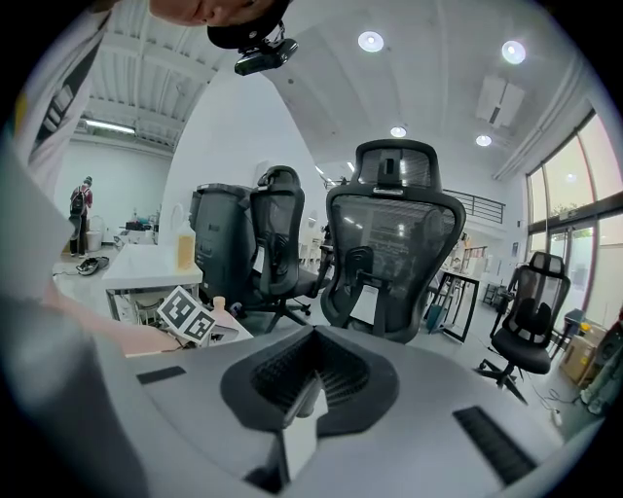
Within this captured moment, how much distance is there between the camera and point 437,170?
14.21 inches

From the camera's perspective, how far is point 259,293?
0.94 m

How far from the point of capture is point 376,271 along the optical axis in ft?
1.93

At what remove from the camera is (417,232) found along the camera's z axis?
1.416ft

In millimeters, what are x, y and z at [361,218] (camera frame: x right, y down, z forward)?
(187, -131, 541)

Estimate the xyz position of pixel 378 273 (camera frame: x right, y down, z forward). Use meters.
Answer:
(0.274, 0.090, 0.586)

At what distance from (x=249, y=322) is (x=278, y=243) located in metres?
0.80

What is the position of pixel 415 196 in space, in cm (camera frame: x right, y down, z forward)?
(31.6, -17.2, 38.5)

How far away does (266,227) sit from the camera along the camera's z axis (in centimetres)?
94.1

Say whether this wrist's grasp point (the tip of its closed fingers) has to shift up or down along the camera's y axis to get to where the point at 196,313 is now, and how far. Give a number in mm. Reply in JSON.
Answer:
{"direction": "down", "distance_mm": 58}

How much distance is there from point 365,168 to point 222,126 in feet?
6.67

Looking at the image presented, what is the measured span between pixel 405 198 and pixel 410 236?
0.13 meters

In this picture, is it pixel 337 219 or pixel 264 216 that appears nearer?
pixel 337 219

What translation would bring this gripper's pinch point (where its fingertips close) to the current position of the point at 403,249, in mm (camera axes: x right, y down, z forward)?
(334, -64, 377)

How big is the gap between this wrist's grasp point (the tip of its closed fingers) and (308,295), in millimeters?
901

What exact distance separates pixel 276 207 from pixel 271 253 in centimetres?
27.9

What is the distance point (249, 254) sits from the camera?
1.13 metres

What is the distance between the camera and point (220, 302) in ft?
1.07

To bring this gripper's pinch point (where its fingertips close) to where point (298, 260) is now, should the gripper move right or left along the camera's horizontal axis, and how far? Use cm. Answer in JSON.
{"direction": "left", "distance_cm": 7.9}

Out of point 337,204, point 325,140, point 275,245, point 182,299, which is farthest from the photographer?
point 325,140

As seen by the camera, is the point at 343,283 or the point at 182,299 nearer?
the point at 182,299

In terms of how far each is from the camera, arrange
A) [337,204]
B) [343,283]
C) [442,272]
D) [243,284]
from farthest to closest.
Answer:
[442,272] → [243,284] → [343,283] → [337,204]

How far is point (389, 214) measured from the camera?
1.531 ft

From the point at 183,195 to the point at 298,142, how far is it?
277.9cm

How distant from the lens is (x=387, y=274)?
0.56 metres

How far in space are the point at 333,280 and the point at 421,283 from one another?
1.326ft

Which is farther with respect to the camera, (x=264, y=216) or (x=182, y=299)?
(x=264, y=216)
